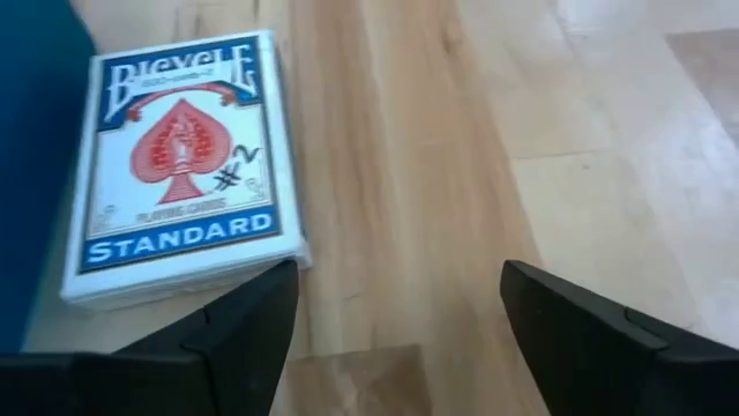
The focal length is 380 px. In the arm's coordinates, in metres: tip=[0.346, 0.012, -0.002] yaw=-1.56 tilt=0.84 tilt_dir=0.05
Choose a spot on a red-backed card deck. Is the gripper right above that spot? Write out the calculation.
Red-backed card deck: at (186, 213)
Going straight down, the gripper lands at: (405, 286)
Error right in the picture ≈ -0.063 m
Error up in the picture ≈ 0.016 m
Picture right, in the arm's axes = (cos(yaw), sin(yaw)) = (cos(-1.56), sin(-1.56)) = (0.011, -1.000)
Picture up, in the arm's axes = (-sin(yaw), cos(yaw)) = (1.000, 0.011)
Move = error right * picture right + error up * picture up = -0.063 * (0.011, -1.000) + 0.016 * (1.000, 0.011) = (0.015, 0.063) m
Goal = tip + move = (0.346, 0.012) + (0.015, 0.063) = (0.361, 0.075) m
Length of the move = sqrt(0.015^2 + 0.063^2) = 0.065 m
Lined up (within 0.02 m)? 0.065 >= 0.02, so no
